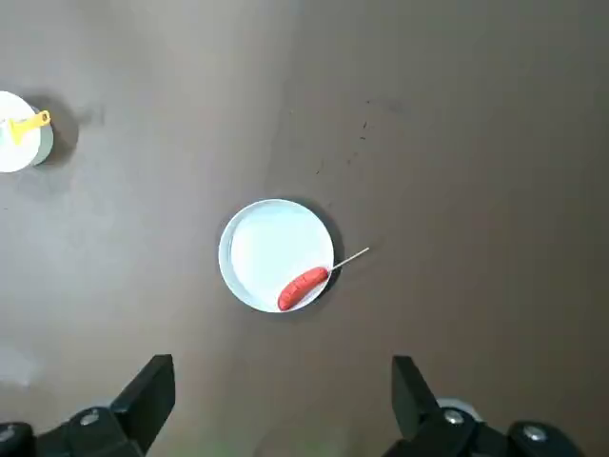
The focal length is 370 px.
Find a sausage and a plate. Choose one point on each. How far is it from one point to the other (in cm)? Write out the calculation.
Sausage: pixel (311, 278), depth ~ 57.5 cm
Plate: pixel (276, 238), depth ~ 59.2 cm
Difference in the image plane ~ 8.4 cm
Depth difference = 59.2 - 57.5 = 1.7 cm
Straight-line distance = sqrt(difference in the image plane**2 + depth difference**2) = sqrt(8.4**2 + 1.7**2) = 8.6 cm
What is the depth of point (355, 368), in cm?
61.8
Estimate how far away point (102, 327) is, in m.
0.628
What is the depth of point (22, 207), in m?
0.609
